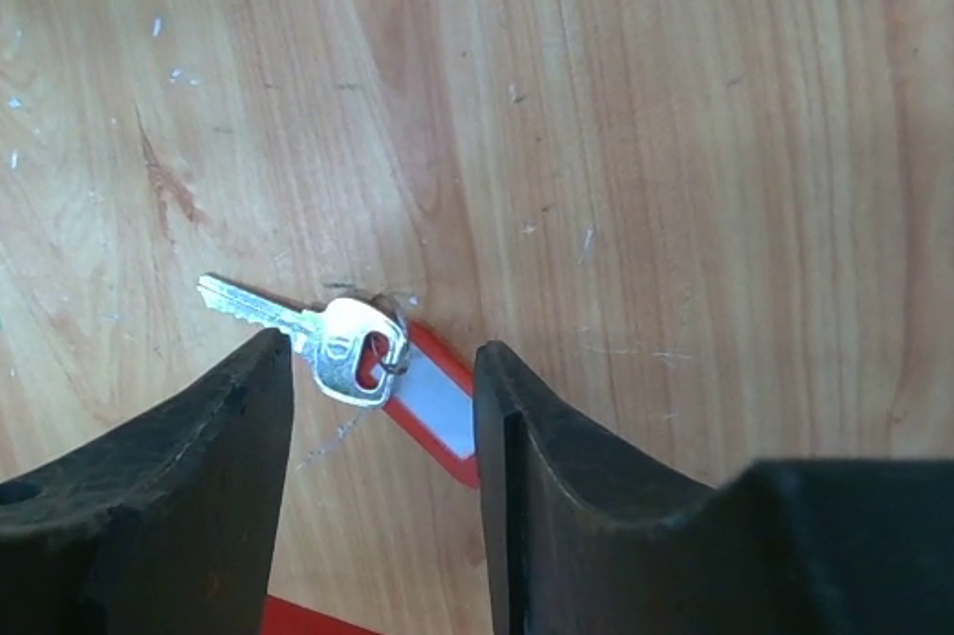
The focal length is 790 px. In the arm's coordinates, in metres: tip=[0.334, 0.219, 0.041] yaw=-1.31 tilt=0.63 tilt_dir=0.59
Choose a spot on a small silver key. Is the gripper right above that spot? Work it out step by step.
Small silver key: pixel (330, 330)
Spot straight below the gripper: (414, 305)
Error right in the picture: about -0.020 m
Error up in the picture: about -0.007 m
Picture right, in the arm's axes = (cos(yaw), sin(yaw)) = (cos(-1.31), sin(-1.31)) = (0.258, -0.966)
Picture up, in the arm's axes = (-sin(yaw), cos(yaw)) = (0.966, 0.258)
Move = error right * picture right + error up * picture up = -0.020 * (0.258, -0.966) + (-0.007) * (0.966, 0.258) = (-0.012, 0.018) m
Target = tip + move = (0.334, 0.219) + (-0.012, 0.018) = (0.322, 0.237) m
Length of the move = sqrt((-0.012)^2 + 0.018^2) = 0.022 m
Lined up (within 0.02 m)? 0.022 >= 0.02, so no
